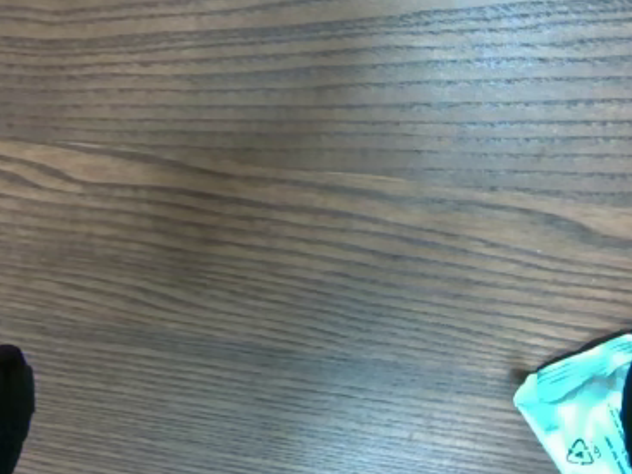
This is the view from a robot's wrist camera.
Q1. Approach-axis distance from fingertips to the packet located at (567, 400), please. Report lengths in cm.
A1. 8.0 centimeters more.

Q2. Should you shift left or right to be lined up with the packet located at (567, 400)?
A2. Right, as far as I can tell.

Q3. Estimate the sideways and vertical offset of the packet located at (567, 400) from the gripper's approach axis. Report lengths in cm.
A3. The gripper should go 9.3 centimeters right and 9.2 centimeters down.

